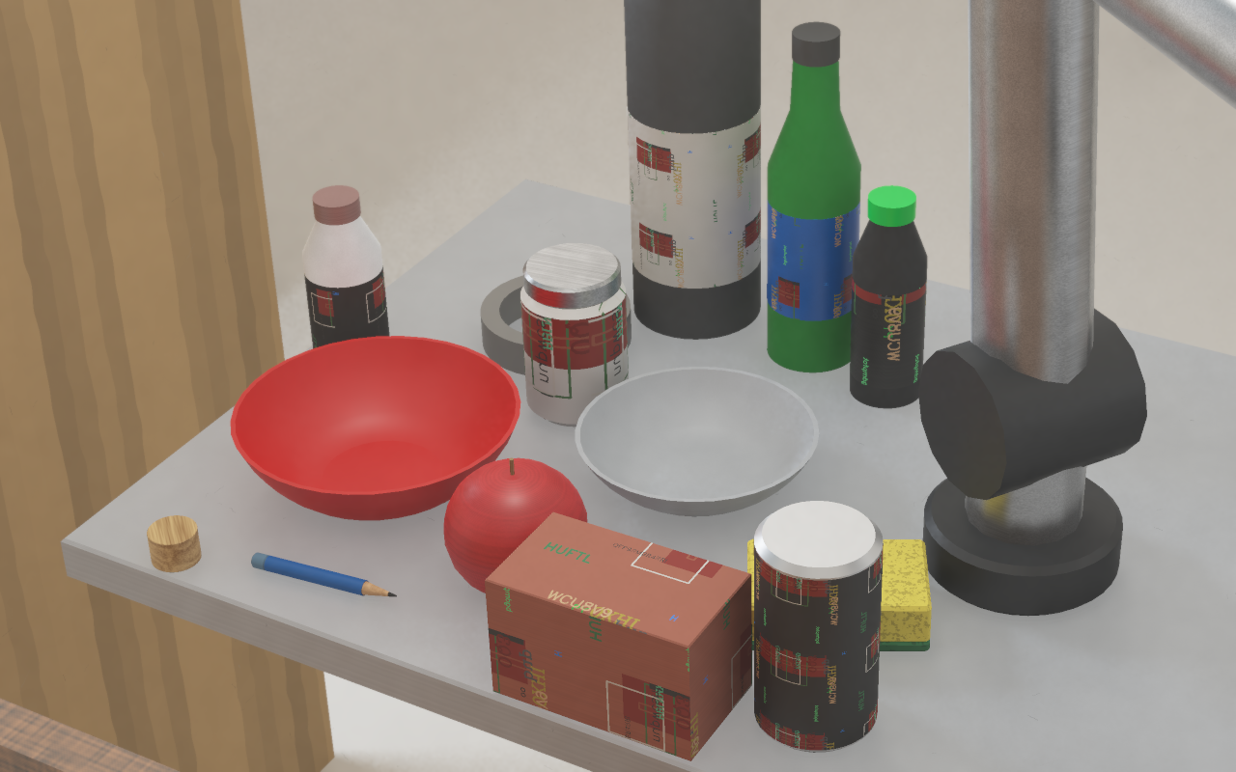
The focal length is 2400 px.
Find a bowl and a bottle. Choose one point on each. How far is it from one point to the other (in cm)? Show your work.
Bowl: at (376, 425), depth ≈ 153.3 cm
Bottle: at (343, 271), depth ≈ 153.5 cm
Gap across the image ≈ 10.1 cm
Depth gap = 153.5 − 153.3 = 0.2 cm
Straight-line distance = √(gap across the image² + depth gap²) = √(10.1² + 0.2²) = 10.1 cm
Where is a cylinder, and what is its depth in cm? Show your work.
Pixel: (174, 543)
Edge pixels: (169, 517), (178, 571)
Apparent size = √((178 − 169)² + (571 − 517)²) = 55 px
True size ≈ 3.4 cm
Distance from the camera = focal length × true size ÷ apparent size = 2400 × 3.4 ÷ 55 = 148.4 cm
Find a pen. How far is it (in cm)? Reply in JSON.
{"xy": [317, 575], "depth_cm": 139.9}
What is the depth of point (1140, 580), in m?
1.383
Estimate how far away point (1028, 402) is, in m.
1.295
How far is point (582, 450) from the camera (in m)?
1.450
